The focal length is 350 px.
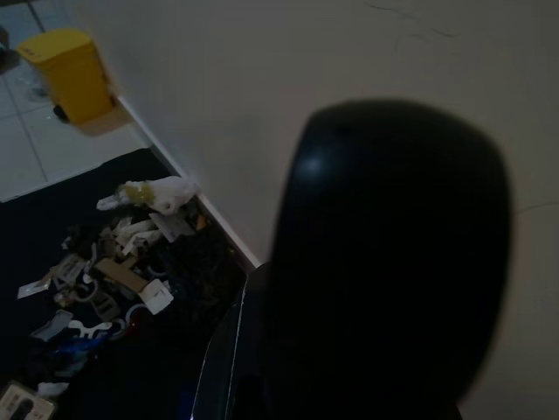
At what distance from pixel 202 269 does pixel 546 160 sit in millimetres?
730

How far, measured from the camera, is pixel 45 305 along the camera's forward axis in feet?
2.870

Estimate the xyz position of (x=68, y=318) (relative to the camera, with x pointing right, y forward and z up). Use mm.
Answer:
(-496, 841, -271)

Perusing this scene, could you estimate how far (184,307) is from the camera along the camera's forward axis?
82.4 cm

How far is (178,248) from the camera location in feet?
2.915

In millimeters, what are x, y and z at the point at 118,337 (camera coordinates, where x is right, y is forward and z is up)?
(-364, 811, -304)

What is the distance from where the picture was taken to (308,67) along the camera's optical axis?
0.384 meters

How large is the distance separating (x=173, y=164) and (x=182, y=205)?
180 mm

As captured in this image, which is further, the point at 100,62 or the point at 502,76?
the point at 100,62

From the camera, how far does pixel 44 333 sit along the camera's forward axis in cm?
81.9

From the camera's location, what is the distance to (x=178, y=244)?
0.893 m

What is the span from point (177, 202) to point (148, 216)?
0.088 metres

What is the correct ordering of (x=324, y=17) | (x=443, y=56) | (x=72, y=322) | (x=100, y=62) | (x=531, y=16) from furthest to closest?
(x=100, y=62) → (x=72, y=322) → (x=324, y=17) → (x=443, y=56) → (x=531, y=16)

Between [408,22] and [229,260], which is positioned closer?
[408,22]

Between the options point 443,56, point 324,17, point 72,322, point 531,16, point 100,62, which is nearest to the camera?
point 531,16

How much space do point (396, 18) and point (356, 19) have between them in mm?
41

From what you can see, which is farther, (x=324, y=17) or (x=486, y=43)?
(x=324, y=17)

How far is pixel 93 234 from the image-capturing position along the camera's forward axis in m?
0.971

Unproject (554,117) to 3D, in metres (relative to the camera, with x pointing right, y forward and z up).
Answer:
(0.175, 0.223, 0.055)

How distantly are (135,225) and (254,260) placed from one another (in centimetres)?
33.5

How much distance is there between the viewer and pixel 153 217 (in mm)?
927

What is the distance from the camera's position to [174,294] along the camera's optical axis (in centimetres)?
85.4

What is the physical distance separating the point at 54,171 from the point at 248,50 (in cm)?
105.7
